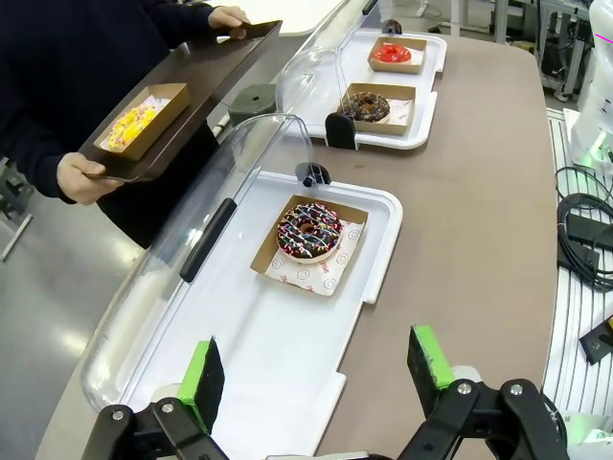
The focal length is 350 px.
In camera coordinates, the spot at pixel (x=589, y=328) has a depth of 0.48 m.
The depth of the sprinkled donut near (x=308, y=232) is 0.50 m.
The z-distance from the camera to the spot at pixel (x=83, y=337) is 1.56 m.
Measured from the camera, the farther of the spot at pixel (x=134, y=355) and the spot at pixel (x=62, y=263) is the spot at pixel (x=62, y=263).
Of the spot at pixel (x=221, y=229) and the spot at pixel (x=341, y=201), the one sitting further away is the spot at pixel (x=341, y=201).
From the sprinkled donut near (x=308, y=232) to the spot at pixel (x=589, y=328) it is 0.56 m.
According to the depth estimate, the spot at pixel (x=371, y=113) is 0.63 m from the camera.
